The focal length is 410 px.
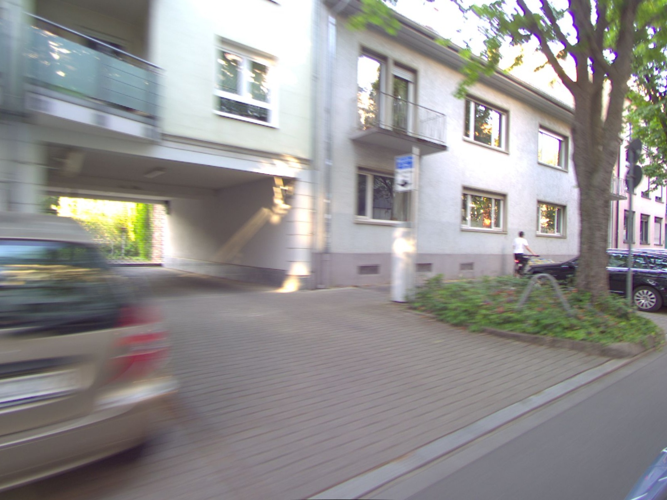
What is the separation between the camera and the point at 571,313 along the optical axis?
21.0 ft

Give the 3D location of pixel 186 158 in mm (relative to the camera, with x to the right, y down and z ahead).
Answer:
(-2982, -1782, 8441)

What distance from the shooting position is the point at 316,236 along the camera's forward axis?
10496 mm

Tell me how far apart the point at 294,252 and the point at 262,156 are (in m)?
2.37

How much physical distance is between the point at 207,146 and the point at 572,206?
18013mm

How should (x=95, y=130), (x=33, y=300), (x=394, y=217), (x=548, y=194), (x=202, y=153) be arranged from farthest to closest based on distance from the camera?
(x=548, y=194) → (x=394, y=217) → (x=202, y=153) → (x=95, y=130) → (x=33, y=300)

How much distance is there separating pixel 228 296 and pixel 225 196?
229 inches

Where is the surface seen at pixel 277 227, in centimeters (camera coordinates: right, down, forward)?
(-149, -58, 1103)

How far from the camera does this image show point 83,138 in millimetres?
7352

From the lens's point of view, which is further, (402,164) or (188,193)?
(188,193)

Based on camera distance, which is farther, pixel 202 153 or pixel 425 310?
pixel 202 153

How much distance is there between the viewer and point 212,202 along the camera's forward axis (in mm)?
14516

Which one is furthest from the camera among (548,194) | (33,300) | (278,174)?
(548,194)

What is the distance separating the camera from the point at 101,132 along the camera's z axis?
24.3 feet

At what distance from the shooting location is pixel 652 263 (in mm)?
10016

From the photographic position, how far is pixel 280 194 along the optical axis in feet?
35.5

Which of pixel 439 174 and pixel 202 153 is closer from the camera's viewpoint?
pixel 202 153

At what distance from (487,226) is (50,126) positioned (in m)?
13.7

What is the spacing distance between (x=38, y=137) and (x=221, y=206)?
23.0 feet

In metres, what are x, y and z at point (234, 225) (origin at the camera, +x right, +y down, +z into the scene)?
(-3.10, -0.75, 13.09)

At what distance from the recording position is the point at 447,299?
741 centimetres

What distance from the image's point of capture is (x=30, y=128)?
6914mm

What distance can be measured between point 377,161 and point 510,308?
628 cm
